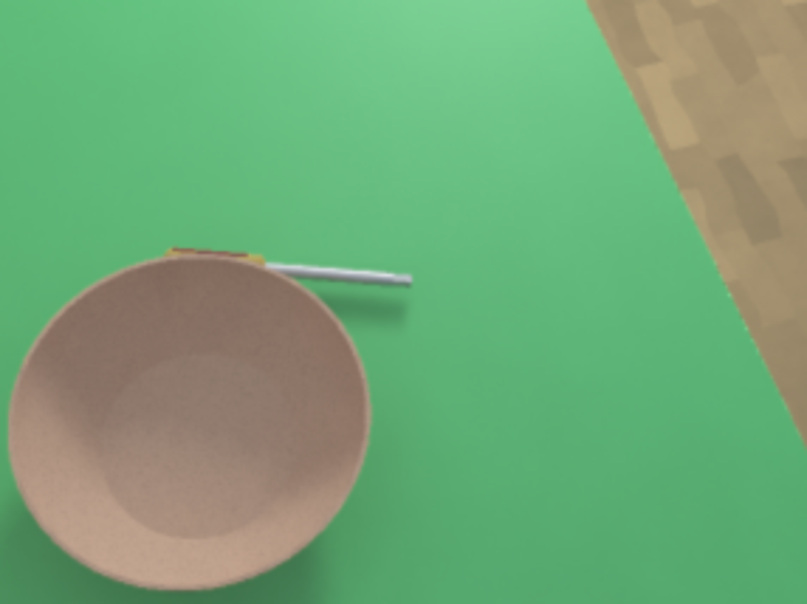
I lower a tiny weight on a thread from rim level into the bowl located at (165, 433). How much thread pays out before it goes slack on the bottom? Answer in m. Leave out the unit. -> 0.044
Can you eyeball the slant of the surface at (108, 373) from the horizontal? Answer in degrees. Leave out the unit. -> 41
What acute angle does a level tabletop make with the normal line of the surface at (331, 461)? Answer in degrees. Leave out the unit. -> 41
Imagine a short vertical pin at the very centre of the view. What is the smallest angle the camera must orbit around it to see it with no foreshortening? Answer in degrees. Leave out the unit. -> 62
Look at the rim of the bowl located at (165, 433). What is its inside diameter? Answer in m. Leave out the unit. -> 0.172
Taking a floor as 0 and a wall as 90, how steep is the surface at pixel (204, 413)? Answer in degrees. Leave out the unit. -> 0
